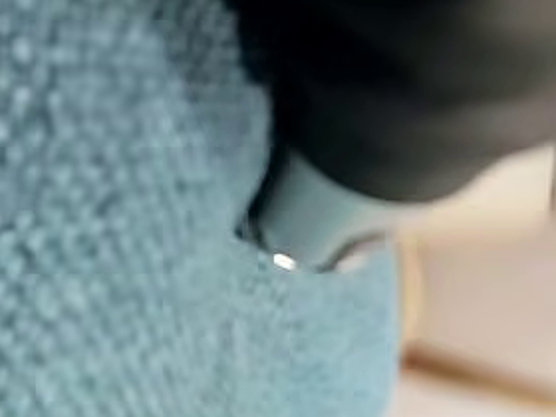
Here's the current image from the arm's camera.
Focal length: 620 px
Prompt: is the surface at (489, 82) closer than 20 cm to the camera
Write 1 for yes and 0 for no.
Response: 1

